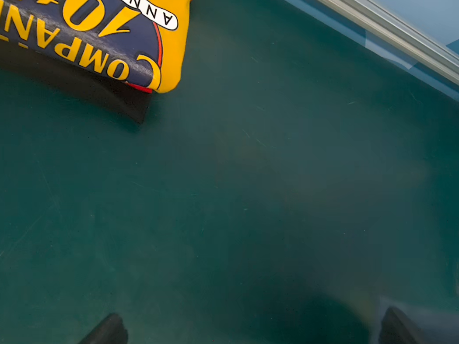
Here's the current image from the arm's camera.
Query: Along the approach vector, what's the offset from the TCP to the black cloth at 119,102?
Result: 0.213 m
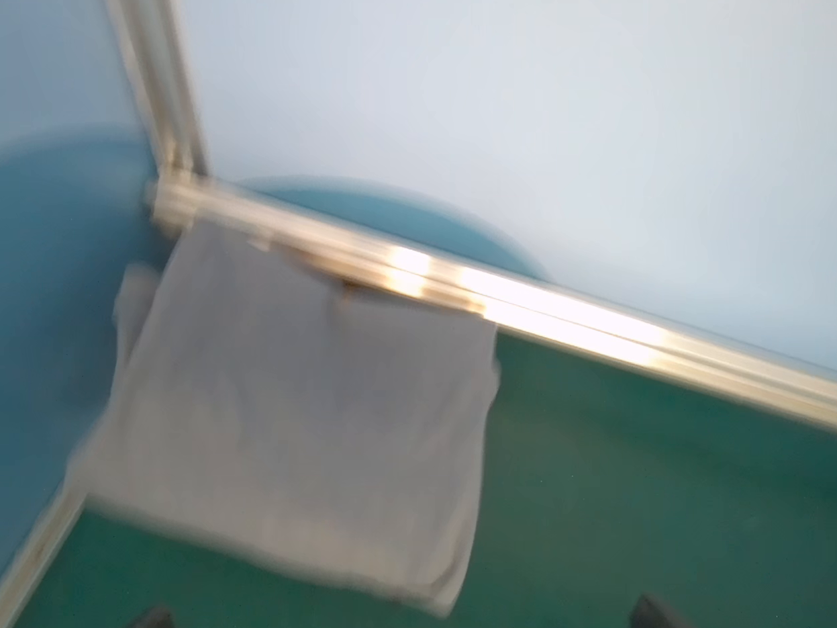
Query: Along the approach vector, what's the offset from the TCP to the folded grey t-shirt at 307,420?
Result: 0.196 m
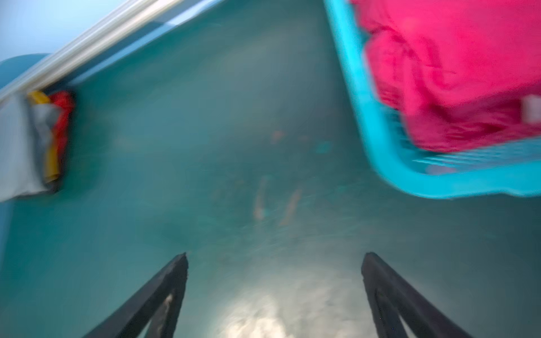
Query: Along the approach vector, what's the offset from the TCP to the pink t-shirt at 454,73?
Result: 0.132 m
